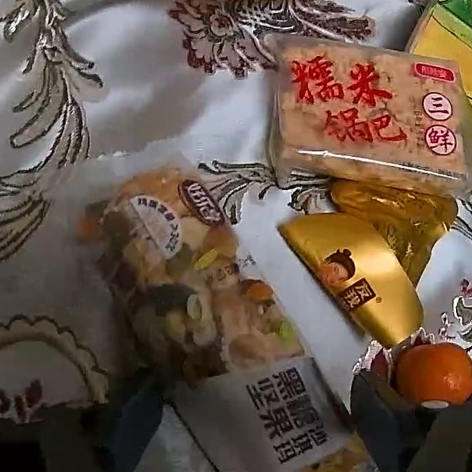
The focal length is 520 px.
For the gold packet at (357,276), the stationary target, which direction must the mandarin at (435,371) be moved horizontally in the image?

left

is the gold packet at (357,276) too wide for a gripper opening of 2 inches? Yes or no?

No.

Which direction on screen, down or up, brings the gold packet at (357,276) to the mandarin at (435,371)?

down

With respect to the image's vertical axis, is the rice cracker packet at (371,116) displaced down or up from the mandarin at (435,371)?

up

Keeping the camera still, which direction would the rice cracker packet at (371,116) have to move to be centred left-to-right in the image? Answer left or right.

left

